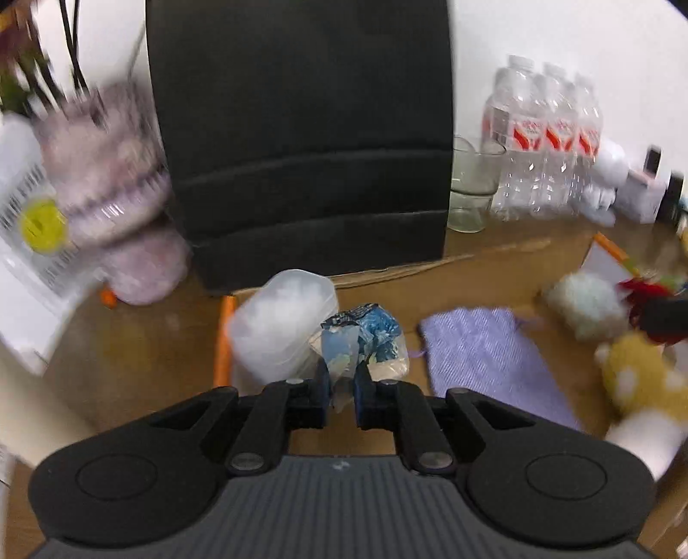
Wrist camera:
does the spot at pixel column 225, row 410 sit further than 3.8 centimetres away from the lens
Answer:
yes
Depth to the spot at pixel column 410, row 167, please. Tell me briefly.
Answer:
Around 26.4 centimetres.
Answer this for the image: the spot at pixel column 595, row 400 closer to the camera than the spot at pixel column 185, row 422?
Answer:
no
